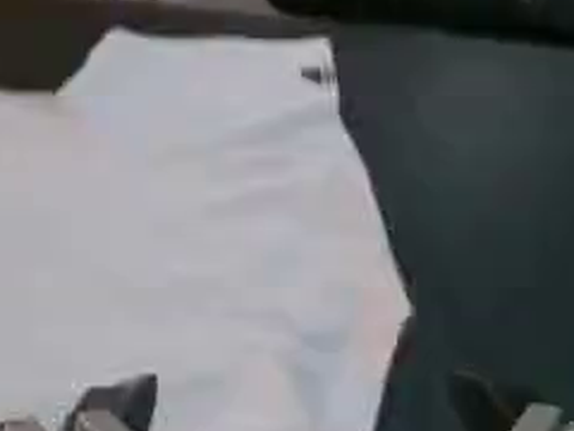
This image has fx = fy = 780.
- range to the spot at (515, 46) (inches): 25.7
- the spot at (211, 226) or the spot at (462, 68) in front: spot at (211, 226)
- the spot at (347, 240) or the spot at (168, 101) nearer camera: spot at (347, 240)
